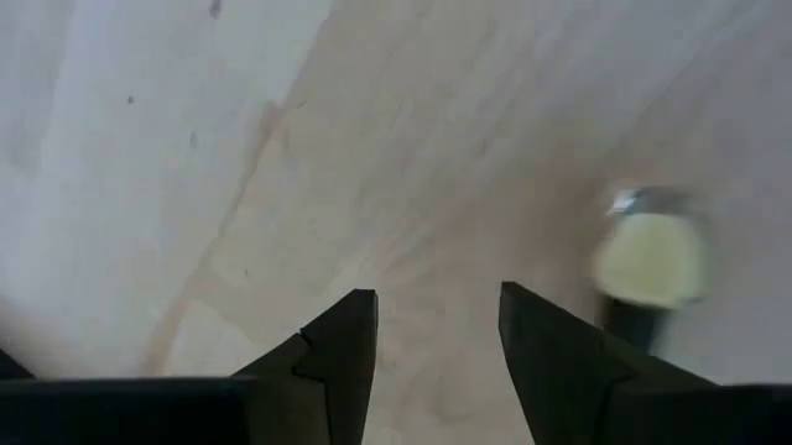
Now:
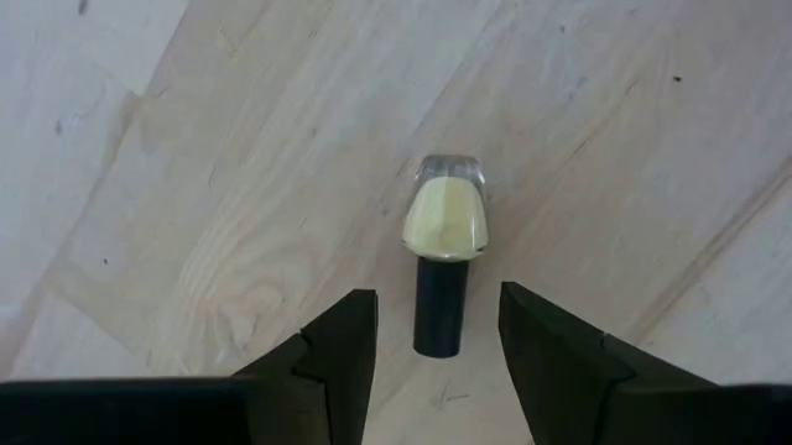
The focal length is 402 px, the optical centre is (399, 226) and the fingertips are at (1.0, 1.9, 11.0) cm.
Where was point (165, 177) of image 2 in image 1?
[309, 192]
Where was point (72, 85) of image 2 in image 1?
[205, 95]
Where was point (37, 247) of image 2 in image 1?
[180, 256]
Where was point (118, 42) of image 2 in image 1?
[253, 44]
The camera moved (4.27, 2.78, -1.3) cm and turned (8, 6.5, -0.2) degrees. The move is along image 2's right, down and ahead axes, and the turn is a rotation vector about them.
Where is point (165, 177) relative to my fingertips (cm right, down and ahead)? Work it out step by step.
Match in image 1: (309, 192)
Lens distortion: small
Corrected for the turn = (309, 192) rotated by (-8, -6.5, 0.2) degrees = (260, 248)
Parallax in x = 260 - 165 = 95 px
Pixels from centre = 260 - 399 = -139 px
Depth = (focal length * move right - pixels from centre * move ahead) / parallax = (402 * 4.27 - (-139) * (-1.3)) / 95 = (1716.54 - 180.7) / 95 = 1535.84 / 95 = 16.2 cm
Right of the camera = (x - centre x) * depth / focal length = (165 - 399) * 16.2 / 402 = -9.4 cm
Down from the camera = (y - centre y) * depth / focal length = (177 - 226) * 16.2 / 402 = -2.0 cm
Offset = (right, down, depth) - fingertips = (-9.4, -2.0, 16.2) - (1.0, 1.9, 11.0) = (-10.4, -3.9, 5.2) cm
Between the fingers? no
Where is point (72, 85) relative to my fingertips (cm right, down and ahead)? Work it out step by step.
Match in image 1: (205, 95)
Lens distortion: small
Corrected for the turn = (205, 95) rotated by (-8, -6.5, 0.2) degrees = (154, 148)
Parallax in x = 154 - 72 = 82 px
Pixels from centre = 154 - 399 = -245 px
Depth = (focal length * move right - pixels from centre * move ahead) / parallax = (402 * 4.27 - (-245) * (-1.3)) / 82 = (1716.54 - 318.5) / 82 = 1398.04 / 82 = 17.0 cm
Right of the camera ≈ -14.0 cm
Down from the camera ≈ -6.1 cm
Offset = (right, down, depth) - fingertips = (-14.0, -6.1, 17.0) - (1.0, 1.9, 11.0) = (-15.0, -8.0, 6.0) cm
Between the fingers? no
